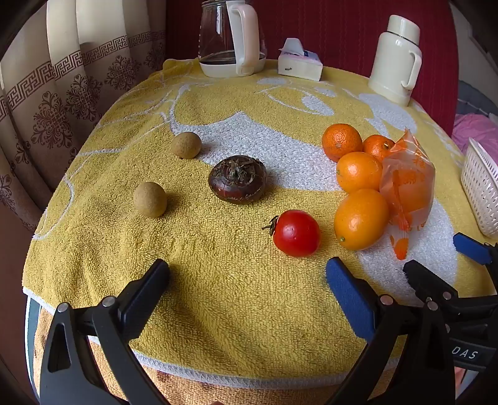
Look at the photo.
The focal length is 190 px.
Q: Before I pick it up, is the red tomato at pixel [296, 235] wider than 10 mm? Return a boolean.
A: true
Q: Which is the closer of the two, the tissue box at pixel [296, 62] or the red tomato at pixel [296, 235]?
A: the red tomato
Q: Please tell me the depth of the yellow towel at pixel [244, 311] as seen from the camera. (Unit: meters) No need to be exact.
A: around 0.09 m
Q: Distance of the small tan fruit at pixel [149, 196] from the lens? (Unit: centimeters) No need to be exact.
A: around 12 cm
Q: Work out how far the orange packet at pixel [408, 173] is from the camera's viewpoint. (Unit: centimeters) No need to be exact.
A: around 9 cm
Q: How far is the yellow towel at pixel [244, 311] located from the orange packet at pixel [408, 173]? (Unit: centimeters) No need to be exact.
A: around 13 cm
